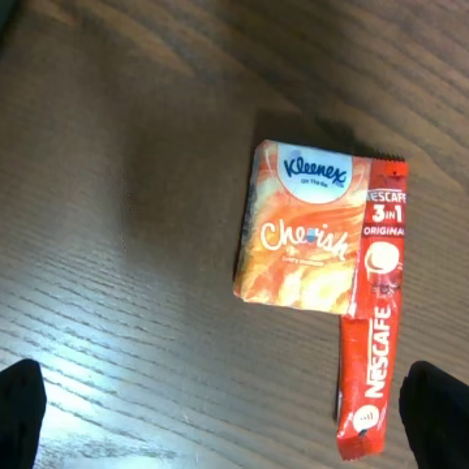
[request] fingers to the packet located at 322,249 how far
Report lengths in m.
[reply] 0.111 m
